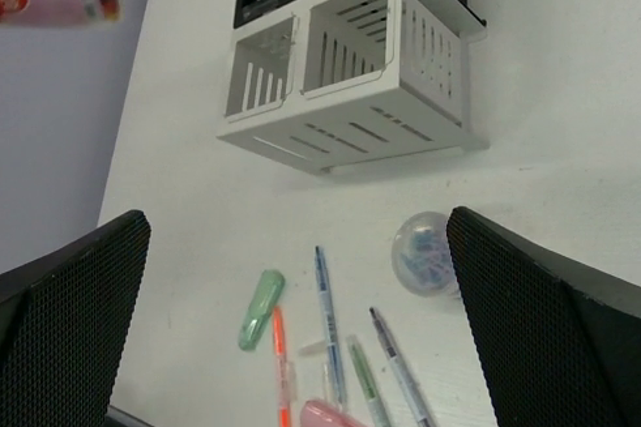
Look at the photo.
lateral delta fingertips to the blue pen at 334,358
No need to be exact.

29 mm right

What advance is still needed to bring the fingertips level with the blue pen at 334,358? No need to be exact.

59 mm

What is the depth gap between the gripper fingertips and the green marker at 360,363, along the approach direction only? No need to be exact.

49 mm

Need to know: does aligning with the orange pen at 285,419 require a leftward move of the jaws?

yes

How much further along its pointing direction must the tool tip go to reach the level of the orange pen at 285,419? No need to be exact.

22 mm

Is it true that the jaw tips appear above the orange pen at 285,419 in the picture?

yes

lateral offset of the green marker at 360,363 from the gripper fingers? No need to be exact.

49 mm right

